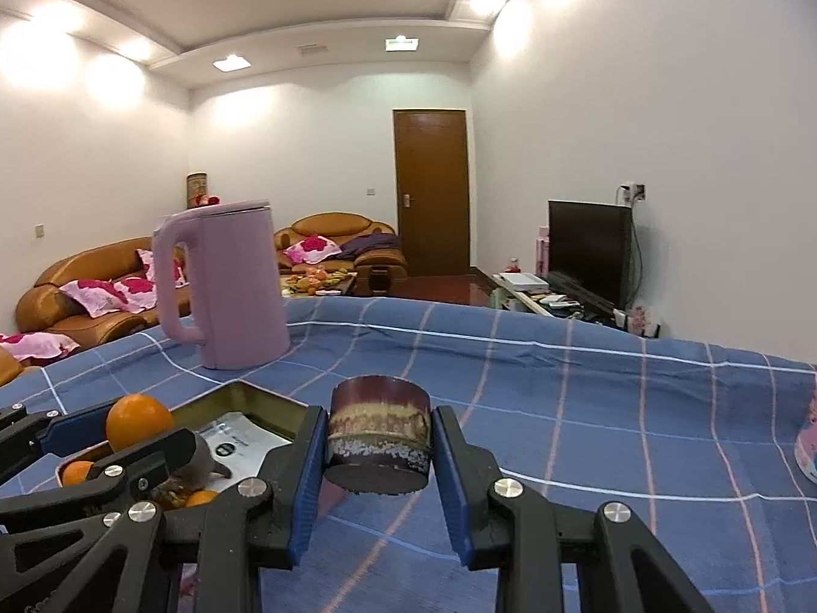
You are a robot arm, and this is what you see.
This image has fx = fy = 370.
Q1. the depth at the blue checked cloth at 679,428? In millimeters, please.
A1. About 261mm.

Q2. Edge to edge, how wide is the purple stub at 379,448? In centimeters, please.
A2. Around 3.0cm, I'd say.

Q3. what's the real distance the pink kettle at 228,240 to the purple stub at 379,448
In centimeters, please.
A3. It comes to 40.0cm.

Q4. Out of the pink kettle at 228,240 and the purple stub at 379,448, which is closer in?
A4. That would be the purple stub.

